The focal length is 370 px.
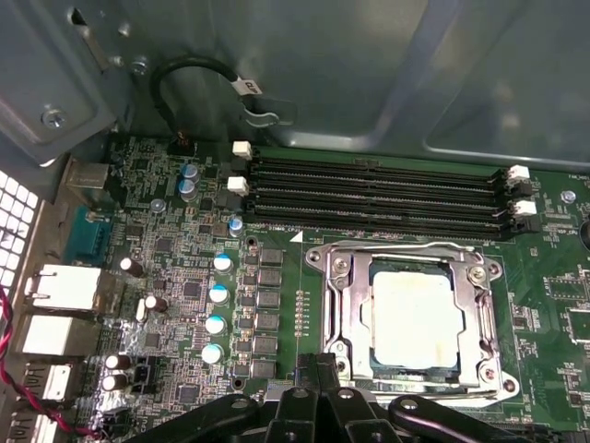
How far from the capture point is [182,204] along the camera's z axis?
0.632ft

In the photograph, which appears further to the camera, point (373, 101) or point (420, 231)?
point (420, 231)

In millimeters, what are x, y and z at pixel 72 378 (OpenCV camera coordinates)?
(-92, 63, 150)

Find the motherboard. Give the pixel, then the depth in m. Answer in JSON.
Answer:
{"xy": [185, 295], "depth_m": 0.176}

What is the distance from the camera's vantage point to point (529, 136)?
191mm

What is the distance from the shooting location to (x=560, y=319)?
0.187 meters

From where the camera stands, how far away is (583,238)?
20.3 centimetres

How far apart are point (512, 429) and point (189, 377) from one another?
14.8 centimetres

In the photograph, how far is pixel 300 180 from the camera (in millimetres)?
197

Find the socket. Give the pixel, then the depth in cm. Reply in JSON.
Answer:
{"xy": [410, 318], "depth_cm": 17.3}

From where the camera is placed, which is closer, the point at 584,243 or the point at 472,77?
the point at 472,77

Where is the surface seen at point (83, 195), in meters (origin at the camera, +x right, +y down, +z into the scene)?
(-0.099, -0.015, 0.171)

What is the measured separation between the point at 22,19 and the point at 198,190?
10.5 cm

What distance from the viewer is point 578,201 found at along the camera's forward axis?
0.212m

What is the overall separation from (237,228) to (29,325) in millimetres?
93

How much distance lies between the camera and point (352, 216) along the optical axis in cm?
19.4

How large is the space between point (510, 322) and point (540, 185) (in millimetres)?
87

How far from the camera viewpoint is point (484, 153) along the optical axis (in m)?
0.208
